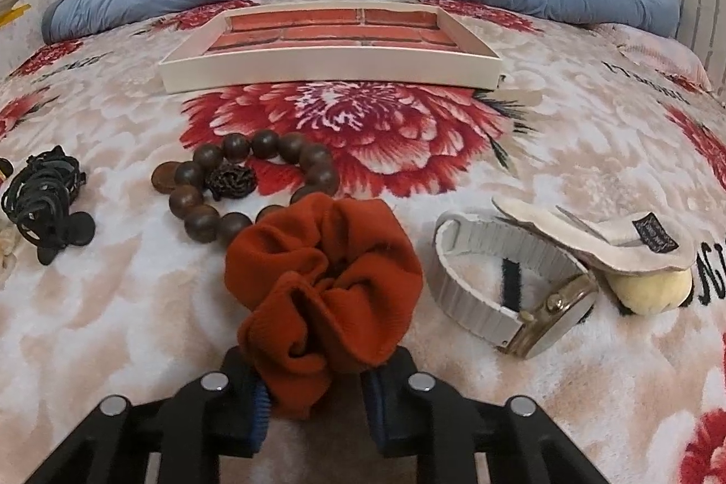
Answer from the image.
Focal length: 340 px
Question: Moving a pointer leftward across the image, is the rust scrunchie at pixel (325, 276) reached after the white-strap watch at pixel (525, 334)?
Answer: yes

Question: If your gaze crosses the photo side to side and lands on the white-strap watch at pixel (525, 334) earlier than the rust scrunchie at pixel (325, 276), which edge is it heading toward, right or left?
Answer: left

